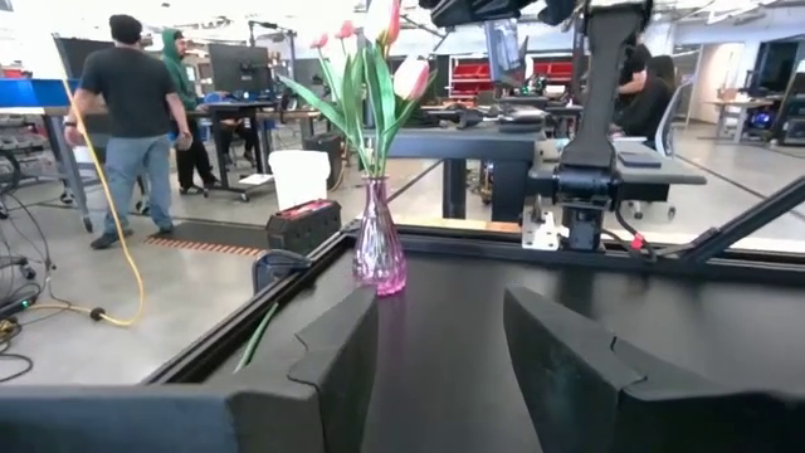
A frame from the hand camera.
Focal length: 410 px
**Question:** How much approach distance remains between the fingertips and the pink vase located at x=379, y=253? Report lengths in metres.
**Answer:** 0.354 m

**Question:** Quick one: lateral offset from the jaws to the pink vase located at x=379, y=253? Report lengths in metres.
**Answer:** left: 0.044 m

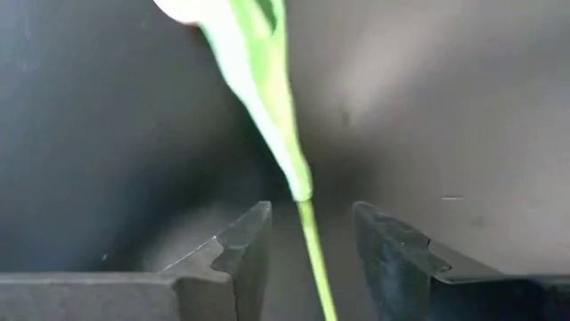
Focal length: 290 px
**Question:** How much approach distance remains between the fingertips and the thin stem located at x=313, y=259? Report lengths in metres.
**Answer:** 0.013 m

